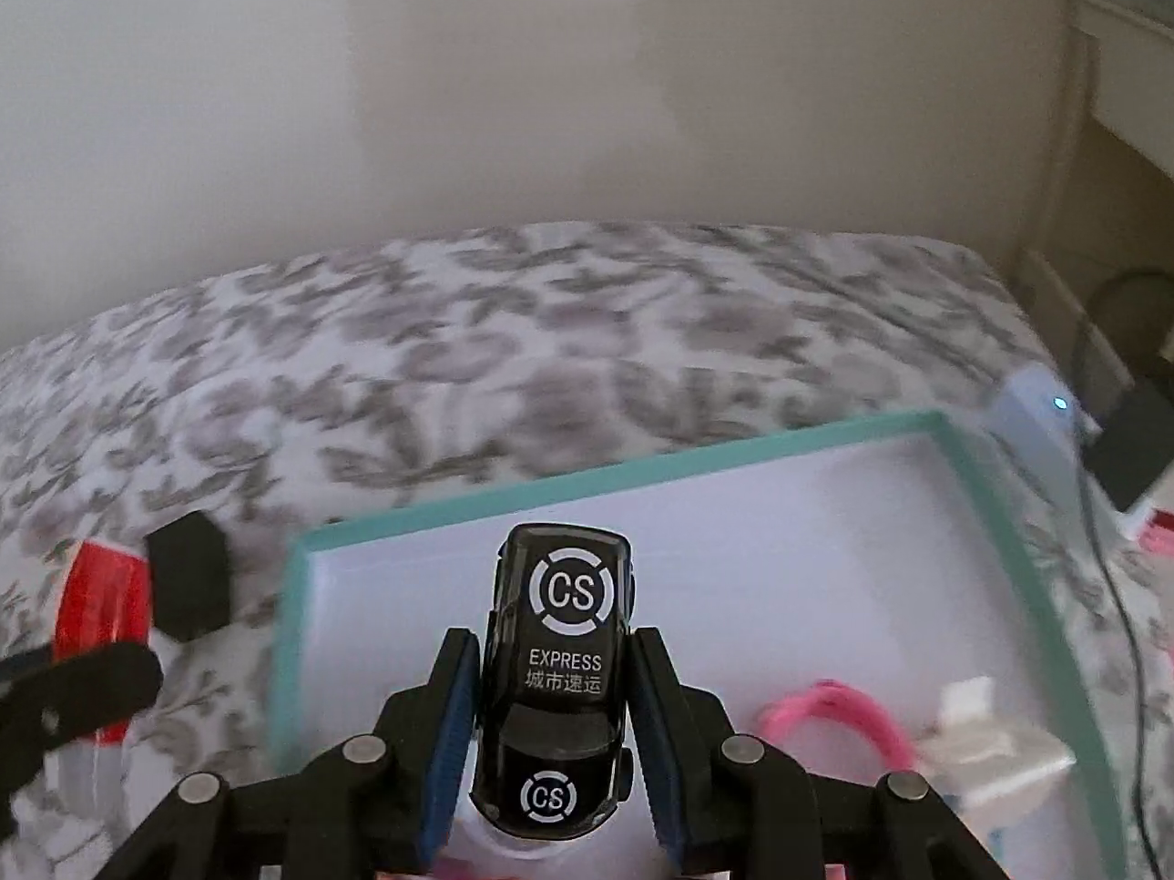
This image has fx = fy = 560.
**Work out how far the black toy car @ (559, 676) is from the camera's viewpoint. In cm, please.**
10.1 cm

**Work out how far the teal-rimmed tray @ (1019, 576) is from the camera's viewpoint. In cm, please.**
16.5 cm

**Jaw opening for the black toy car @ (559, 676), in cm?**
2.7 cm

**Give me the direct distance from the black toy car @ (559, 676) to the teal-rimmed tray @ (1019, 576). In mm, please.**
200 mm

